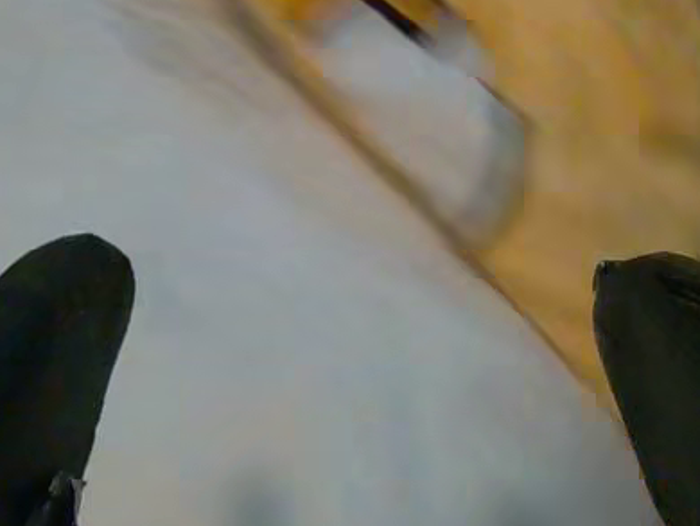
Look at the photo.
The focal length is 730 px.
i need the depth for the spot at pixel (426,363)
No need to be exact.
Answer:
11 inches
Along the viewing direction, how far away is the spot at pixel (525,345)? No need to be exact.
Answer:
11 inches
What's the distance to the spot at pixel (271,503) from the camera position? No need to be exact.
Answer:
10 inches
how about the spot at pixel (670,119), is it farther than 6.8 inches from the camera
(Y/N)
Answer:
Y
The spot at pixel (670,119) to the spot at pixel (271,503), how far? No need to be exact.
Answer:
9 inches
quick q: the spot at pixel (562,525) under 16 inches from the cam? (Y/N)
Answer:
Y
